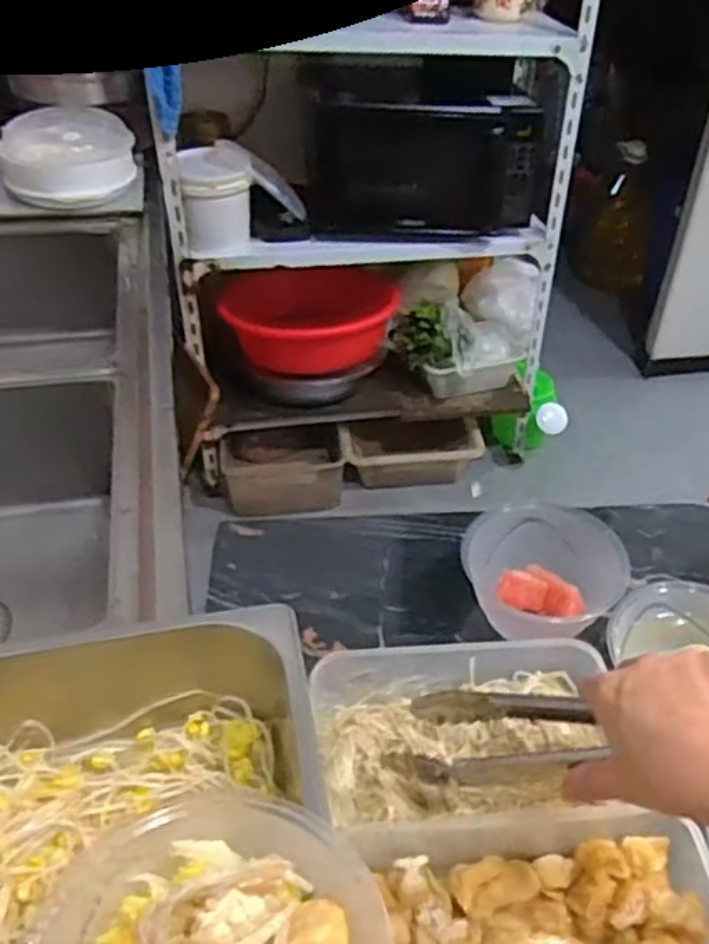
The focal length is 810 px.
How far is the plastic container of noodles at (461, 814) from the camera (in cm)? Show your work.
Endpoints: (363, 858), (683, 825)
Real size ≈ 23.5 cm
Size in pixels = √((683 - 363)² + (858 - 825)²) = 322 px
Depth = focal length × real size / size in pixels = 810 × 23.5 / 322 = 59.1 cm
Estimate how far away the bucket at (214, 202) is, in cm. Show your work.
Endpoints: (214, 145), (214, 258)
Real size ≈ 22.4 cm
Size in pixels = 258 - 145 = 113 px
Depth = focal length × real size / size in pixels = 810 × 22.4 / 113 = 160.6 cm
